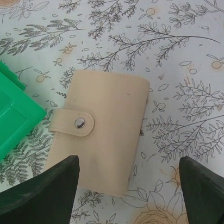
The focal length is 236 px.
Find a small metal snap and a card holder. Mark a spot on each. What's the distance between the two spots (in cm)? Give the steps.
Small metal snap: pixel (80, 123), depth ≈ 20.3 cm
Card holder: pixel (101, 130), depth ≈ 20.3 cm
Offset across the image ≈ 1.9 cm
Depth offset = 20.3 - 20.3 = 0.0 cm
Total distance = sqrt(offset across the image^2 + depth offset^2) = sqrt(1.9^2 + 0.0^2) = 1.9 cm
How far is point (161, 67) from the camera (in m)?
0.229
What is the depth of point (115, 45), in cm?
24.2
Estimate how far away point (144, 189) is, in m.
0.205
